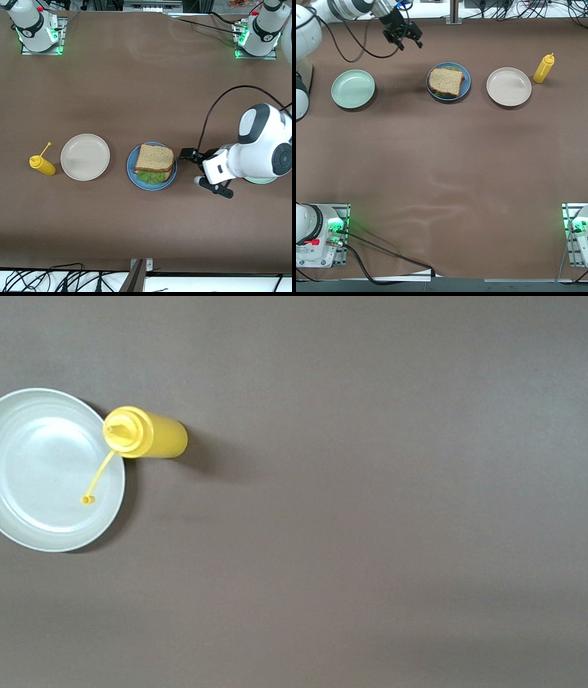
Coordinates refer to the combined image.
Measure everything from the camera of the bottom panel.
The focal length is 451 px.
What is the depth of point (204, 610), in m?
0.605
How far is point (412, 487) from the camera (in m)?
0.555
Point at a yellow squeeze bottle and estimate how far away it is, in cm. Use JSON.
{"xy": [147, 432], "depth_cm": 43.2}
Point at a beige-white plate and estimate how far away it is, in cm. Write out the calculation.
Pixel: (40, 467)
Edges: (7, 395), (82, 546)
Span in the image = √((82 − 7)² + (546 − 395)²) = 169 px
True span ≈ 20.3 cm
Distance = focal length × true span / span in the image = 451 × 20.3 / 169 = 54.2 cm
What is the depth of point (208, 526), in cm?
58.1
